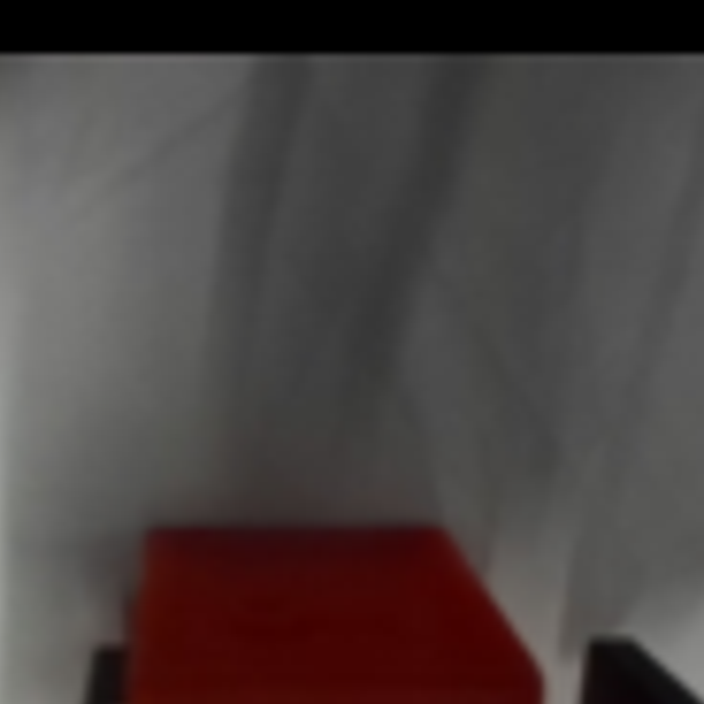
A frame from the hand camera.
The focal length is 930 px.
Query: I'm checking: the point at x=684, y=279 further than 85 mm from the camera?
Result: yes
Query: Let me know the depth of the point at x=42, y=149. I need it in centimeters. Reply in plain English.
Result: The range from the camera to the point at x=42, y=149 is 14.8 cm.
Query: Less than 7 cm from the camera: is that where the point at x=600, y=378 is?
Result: no
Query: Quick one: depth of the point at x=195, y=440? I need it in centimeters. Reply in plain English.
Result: The camera sees the point at x=195, y=440 at a depth of 15.8 cm.
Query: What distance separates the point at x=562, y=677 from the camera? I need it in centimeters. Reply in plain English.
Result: From the viewpoint of this photo, the point at x=562, y=677 is 17.6 cm away.
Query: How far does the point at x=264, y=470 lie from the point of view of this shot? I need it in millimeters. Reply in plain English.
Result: The distance from the camera to the point at x=264, y=470 is 161 mm.
